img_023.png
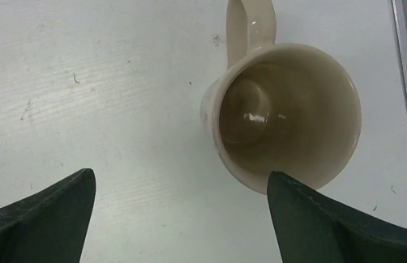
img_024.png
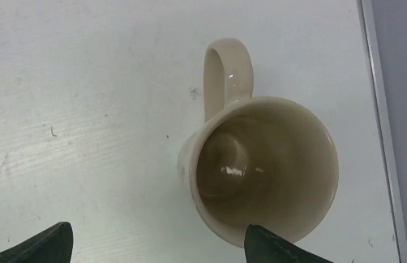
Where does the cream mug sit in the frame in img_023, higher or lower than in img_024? Higher
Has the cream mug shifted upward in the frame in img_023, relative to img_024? Yes
